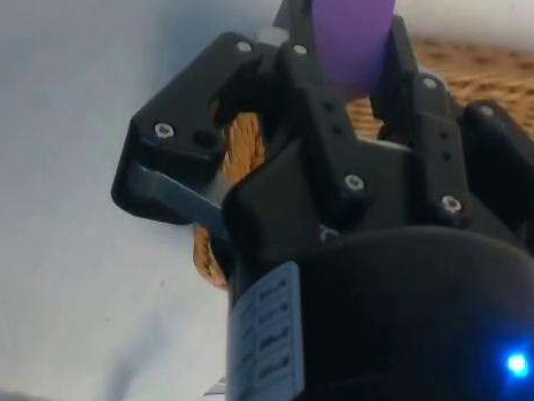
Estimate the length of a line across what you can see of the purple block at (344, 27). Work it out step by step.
Physical span: about 2.4 cm
Edge pixels: (311, 20), (387, 36)
Span in the image = sqrt((387 - 311)^2 + (36 - 20)^2) = 78 px
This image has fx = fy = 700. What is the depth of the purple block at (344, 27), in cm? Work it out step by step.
Depth = focal length * physical span / span in the image = 700 * 2.4 / 78 = 21.5 cm
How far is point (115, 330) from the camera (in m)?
0.574
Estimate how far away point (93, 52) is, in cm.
39.9
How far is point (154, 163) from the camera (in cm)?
14.9
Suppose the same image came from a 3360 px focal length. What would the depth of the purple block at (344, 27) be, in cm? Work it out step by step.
Depth = focal length * physical span / span in the image = 3360 * 2.4 / 78 = 103.4 cm
